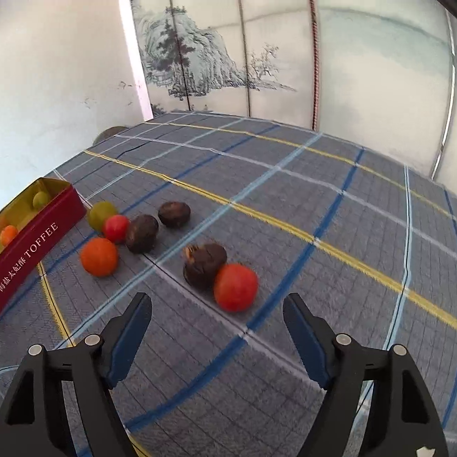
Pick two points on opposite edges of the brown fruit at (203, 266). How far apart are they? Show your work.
True span ~ 2.8 cm
Opposite edges: (184, 264), (221, 268)
Span in pixels = sqrt((221 - 184)**2 + (268 - 264)**2) = 37 px
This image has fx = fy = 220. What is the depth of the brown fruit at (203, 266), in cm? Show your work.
Distance from the camera = focal length * true span / span in pixels = 220 * 2.8 / 37 = 16.6 cm
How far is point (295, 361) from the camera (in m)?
0.12
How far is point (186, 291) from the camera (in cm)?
17.3
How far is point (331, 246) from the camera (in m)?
0.19
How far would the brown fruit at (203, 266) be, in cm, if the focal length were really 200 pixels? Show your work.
Distance from the camera = focal length * true span / span in pixels = 200 * 2.8 / 37 = 15.1 cm
